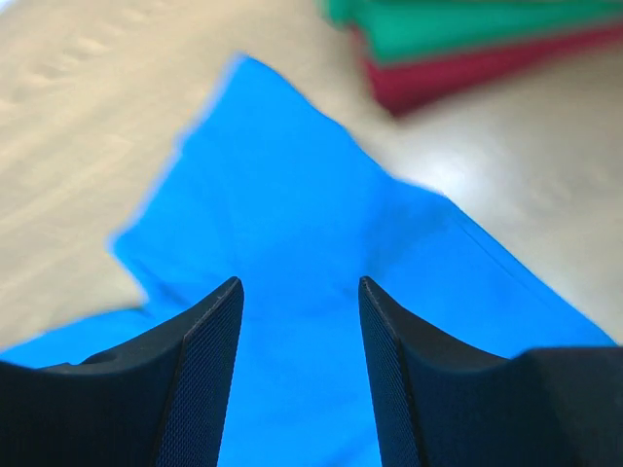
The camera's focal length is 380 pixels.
1. From the camera, how far is the point at (200, 182)?
a. 0.15 m
b. 0.83 m
c. 0.26 m
d. 0.47 m
c
2. Where along the depth axis is the point at (146, 443), counting from the camera?
a. 0.04 m
b. 0.07 m
c. 0.12 m
b
3. please estimate depth for the point at (537, 438)
a. 0.04 m
b. 0.02 m
a
